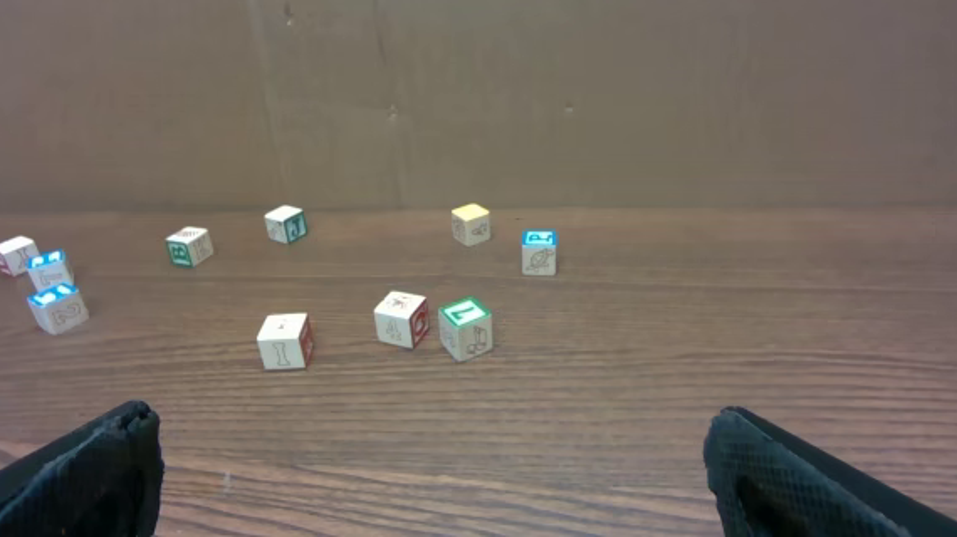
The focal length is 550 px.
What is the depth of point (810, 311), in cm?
41.5
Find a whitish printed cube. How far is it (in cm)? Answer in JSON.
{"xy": [286, 336], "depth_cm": 38.8}
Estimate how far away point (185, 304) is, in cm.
49.7
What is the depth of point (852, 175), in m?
0.56
